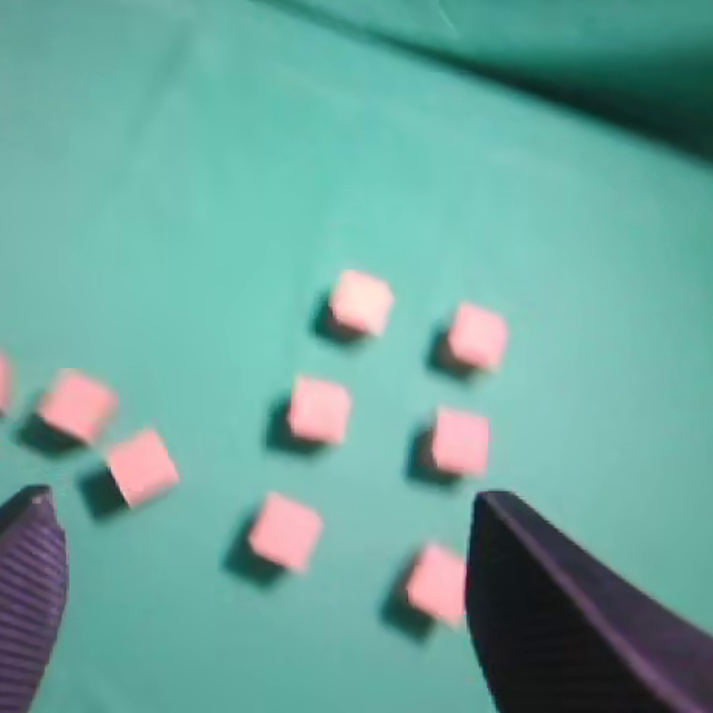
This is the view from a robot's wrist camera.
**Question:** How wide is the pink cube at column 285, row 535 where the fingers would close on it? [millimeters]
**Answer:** 35 mm.

